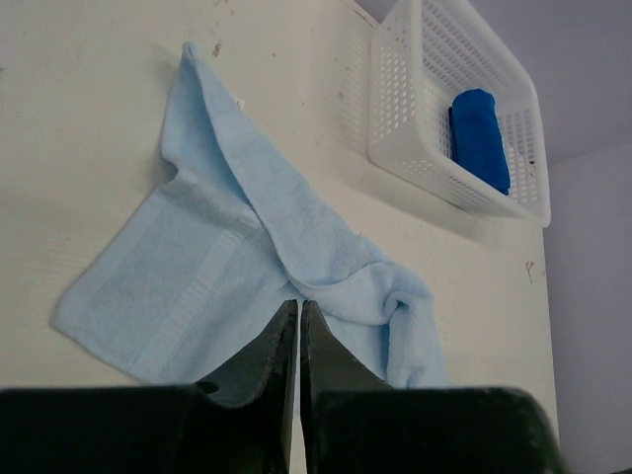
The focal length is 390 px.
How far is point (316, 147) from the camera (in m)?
0.421
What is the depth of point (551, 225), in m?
0.890
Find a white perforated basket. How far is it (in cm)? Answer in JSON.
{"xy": [435, 49], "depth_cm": 55.9}
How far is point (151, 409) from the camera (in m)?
0.032
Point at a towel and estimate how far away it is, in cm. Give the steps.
Pixel: (477, 138)
Edges: (453, 149), (501, 139)
Size in the image = √((501 − 453)² + (149 − 139)²) = 49 px
True size ≈ 7.0 cm
Depth = focal length × true size / size in the image = 390 × 7.0 / 49 = 55.7 cm
